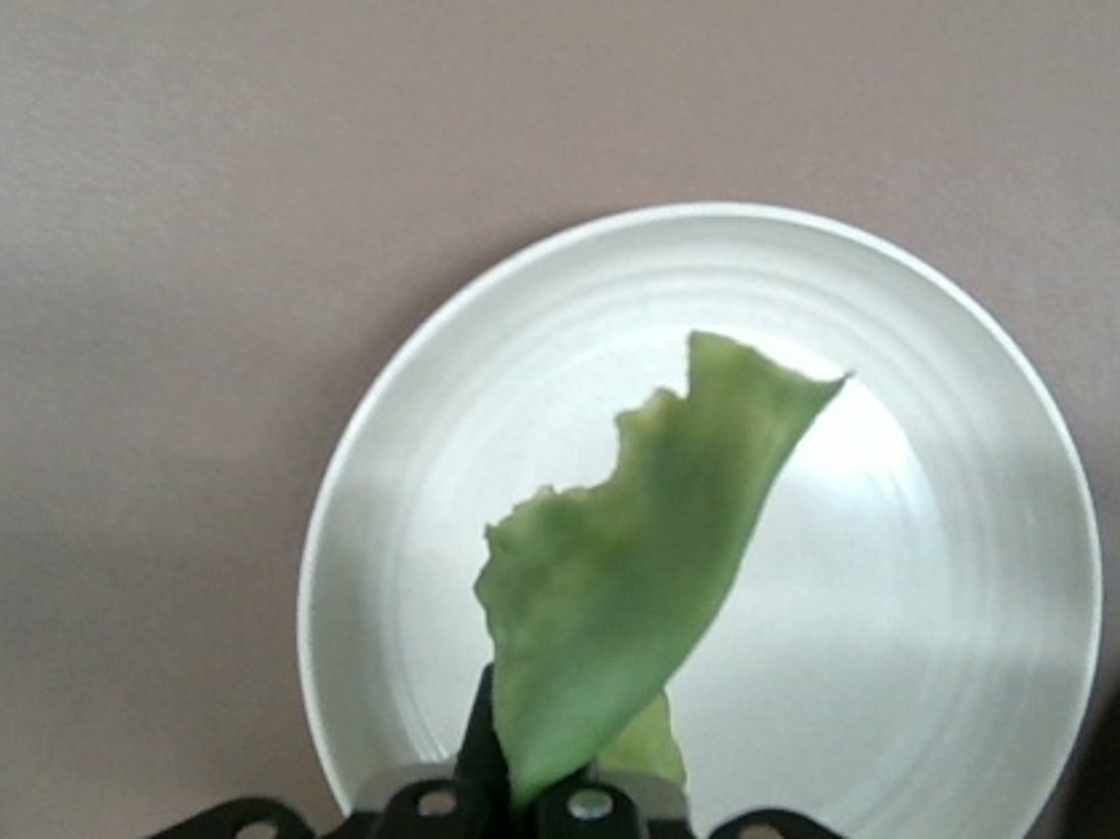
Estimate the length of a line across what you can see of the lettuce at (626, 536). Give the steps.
Real size ≈ 5.9 cm
Endpoints: (509, 767), (727, 338)
Size in the image = √((727 - 509)² + (767 - 338)²) = 481 px
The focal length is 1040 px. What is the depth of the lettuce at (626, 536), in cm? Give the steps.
Distance from the camera = focal length · real size / size in the image = 1040 · 5.9 / 481 = 12.8 cm
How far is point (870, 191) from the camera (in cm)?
27.6
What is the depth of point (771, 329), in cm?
25.9
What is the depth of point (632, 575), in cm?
12.4
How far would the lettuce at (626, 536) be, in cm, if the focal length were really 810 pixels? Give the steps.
Distance from the camera = focal length · real size / size in the image = 810 · 5.9 / 481 = 9.9 cm
